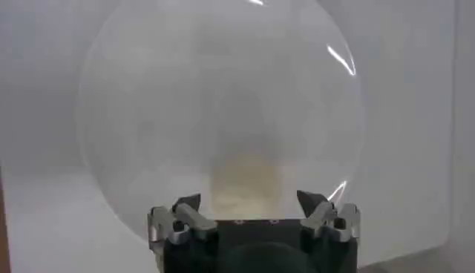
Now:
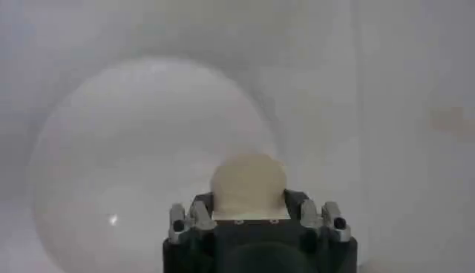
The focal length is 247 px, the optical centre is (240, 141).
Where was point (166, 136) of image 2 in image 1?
[247, 43]
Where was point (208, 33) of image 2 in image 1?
out of view
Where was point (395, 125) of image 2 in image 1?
out of view
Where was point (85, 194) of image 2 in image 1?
[151, 110]
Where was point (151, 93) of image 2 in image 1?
out of view
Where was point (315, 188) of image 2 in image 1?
[419, 126]
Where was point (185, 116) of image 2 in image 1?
[270, 18]
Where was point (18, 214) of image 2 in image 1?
[76, 128]
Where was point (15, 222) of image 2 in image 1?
[74, 138]
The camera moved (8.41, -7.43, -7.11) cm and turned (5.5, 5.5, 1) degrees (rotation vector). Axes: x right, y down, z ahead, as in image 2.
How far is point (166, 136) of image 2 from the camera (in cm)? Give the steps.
In image 1: (247, 43)
Lens distortion: small
Without the rotation = (247, 43) rotated by (-5.5, -5.5, -1) degrees = (222, 69)
Parallax in y = 69 - 136 = -67 px
Pixels from centre = 69 - 141 = -72 px
Depth = (focal length × move down - pixels from centre × move ahead) / parallax = (247 × (-7.43) - (-72) × (-7.11)) / (-67) = (-1835.21 - 511.92) / (-67) = -2347.13 / (-67) = 35.0 cm
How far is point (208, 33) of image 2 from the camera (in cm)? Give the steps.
In image 1: out of view, so can't triangulate
Depth by eye ≈ 37.6 cm
